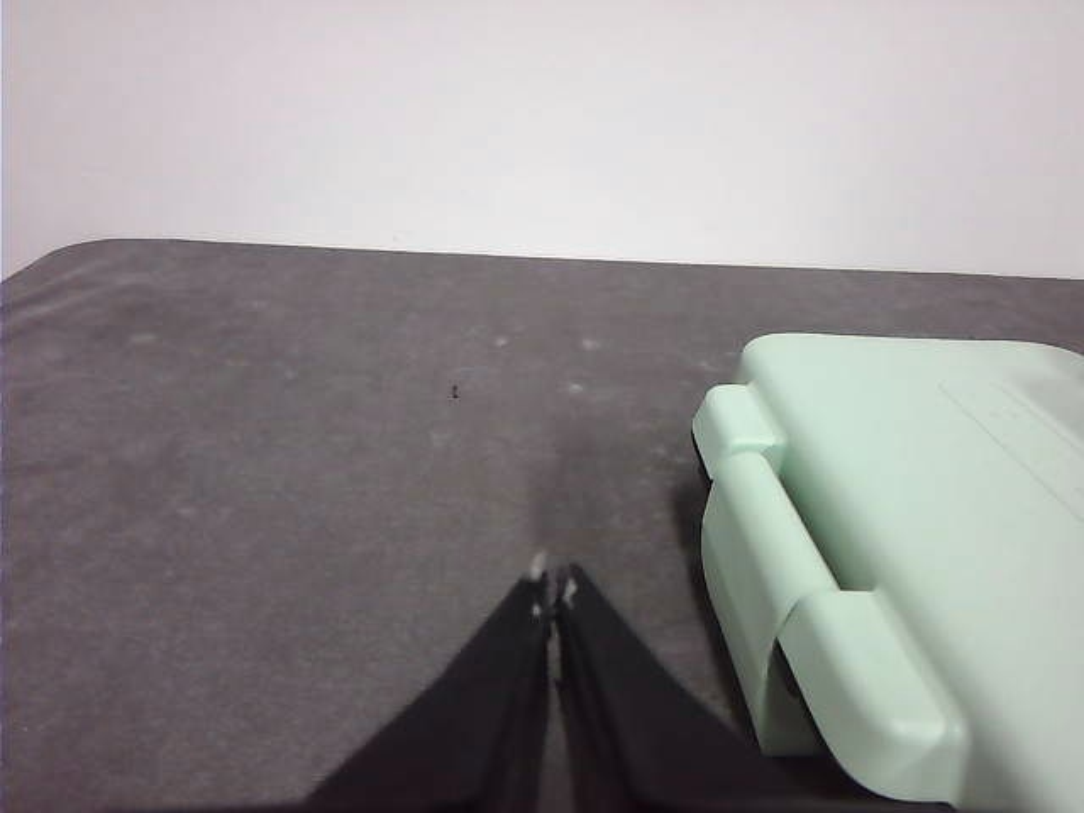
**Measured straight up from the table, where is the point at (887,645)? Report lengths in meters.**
0.078 m

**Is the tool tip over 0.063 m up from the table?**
Yes

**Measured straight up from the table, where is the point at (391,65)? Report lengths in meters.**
0.151 m

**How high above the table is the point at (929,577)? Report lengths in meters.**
0.086 m

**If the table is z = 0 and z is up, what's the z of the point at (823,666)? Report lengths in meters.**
0.071 m

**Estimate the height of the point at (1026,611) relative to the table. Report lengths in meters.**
0.087 m

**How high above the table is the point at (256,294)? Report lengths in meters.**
0.000 m

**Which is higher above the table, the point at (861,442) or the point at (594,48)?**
The point at (594,48)

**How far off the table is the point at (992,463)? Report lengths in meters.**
0.087 m

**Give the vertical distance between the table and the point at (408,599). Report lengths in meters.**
0.000 m

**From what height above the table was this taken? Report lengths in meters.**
0.218 m

